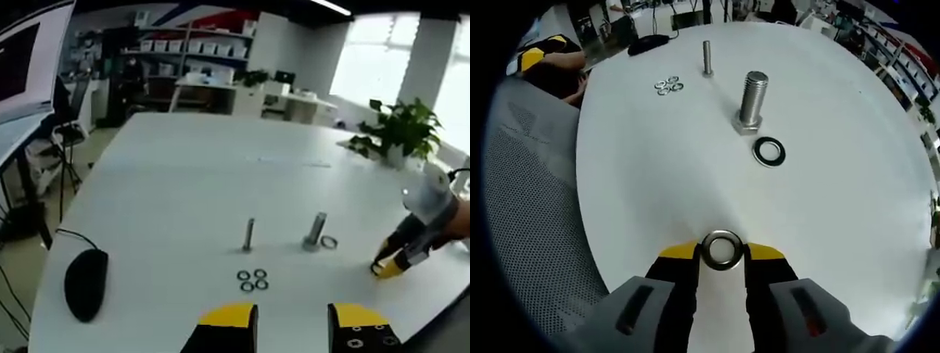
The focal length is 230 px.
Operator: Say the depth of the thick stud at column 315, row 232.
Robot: 0.4 m
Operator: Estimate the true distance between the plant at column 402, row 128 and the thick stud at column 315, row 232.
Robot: 0.8 m
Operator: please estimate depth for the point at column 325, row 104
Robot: 3.2 m
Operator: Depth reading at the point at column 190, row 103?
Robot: 4.9 m
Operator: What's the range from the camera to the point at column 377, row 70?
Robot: 2.9 m
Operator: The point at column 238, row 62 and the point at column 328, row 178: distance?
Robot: 5.3 m
